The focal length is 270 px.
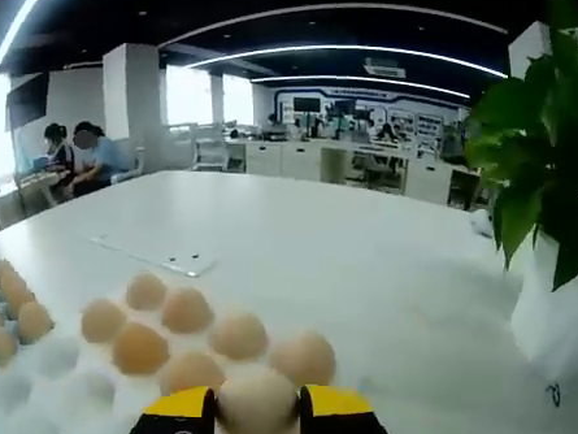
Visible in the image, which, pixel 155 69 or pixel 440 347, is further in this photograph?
pixel 155 69

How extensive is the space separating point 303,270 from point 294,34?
5021mm

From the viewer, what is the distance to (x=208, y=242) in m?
0.417

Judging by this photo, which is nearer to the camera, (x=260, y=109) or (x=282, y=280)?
(x=282, y=280)

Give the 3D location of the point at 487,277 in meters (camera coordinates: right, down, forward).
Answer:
(0.326, 0.080, 0.352)

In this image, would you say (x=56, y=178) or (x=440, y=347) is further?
(x=56, y=178)

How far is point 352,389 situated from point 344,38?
5.220 metres

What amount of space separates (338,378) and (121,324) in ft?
0.586

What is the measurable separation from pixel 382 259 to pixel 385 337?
169 mm

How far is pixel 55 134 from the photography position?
71.98 inches

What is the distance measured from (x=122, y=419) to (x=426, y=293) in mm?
343

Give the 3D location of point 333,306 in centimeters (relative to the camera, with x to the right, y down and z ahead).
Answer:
(4.9, 9.4, 28.1)

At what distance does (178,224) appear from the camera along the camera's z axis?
0.487 metres

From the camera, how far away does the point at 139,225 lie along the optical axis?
1.573 ft

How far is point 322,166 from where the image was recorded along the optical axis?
2.586 metres

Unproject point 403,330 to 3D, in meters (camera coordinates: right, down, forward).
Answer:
(0.119, 0.110, 0.244)

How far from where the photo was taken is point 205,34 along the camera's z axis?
3865 mm

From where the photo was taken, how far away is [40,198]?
1.588m

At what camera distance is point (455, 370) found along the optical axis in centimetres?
18.9

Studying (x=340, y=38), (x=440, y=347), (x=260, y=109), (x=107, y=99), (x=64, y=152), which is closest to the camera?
(x=440, y=347)

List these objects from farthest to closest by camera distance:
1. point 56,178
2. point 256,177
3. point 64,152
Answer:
1. point 64,152
2. point 56,178
3. point 256,177

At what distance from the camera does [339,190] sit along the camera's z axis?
31.12 inches

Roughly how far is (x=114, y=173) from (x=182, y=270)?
218.6 centimetres
